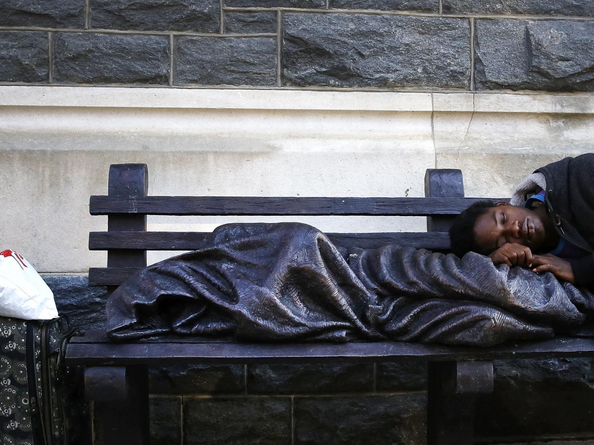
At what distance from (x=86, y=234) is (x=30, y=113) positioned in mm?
612

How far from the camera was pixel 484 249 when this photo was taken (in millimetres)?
3224

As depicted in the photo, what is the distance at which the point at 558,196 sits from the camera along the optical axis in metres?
3.26

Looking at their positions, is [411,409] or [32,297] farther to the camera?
[411,409]

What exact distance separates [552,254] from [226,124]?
1633 mm

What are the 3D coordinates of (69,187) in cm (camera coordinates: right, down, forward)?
(-103, -16, 393)

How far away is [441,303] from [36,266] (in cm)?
195

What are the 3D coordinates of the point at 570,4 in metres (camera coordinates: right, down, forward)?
(1.33, -1.06, 4.02)

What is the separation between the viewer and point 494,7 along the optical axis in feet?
13.2

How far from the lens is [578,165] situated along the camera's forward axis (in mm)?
3246

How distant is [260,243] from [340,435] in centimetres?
114

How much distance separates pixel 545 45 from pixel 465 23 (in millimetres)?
402

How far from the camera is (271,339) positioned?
116 inches

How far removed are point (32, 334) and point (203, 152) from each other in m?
1.20

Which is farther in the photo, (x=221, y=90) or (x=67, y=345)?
(x=221, y=90)

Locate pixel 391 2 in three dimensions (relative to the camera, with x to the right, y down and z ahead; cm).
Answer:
(45, -104, 399)

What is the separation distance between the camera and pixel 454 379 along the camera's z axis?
3.01 metres

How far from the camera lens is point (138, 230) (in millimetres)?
3475

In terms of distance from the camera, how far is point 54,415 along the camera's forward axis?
319cm

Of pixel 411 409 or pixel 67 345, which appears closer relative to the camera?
pixel 67 345

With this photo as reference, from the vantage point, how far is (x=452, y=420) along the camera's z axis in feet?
10.2
